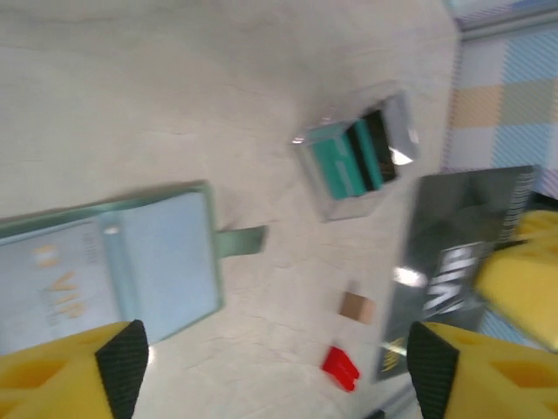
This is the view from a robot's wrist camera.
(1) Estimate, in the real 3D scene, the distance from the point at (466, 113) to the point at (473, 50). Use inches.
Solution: Best guess: 6 inches.
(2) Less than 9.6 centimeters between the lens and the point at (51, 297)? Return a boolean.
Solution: false
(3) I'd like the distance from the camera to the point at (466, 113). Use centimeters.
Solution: I'd say 73 centimeters.
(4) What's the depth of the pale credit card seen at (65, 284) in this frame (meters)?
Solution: Roughly 0.19 meters from the viewpoint.
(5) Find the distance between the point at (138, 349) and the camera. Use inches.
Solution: I'd estimate 4 inches.
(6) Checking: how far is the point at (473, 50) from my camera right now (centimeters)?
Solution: It's 74 centimeters away.
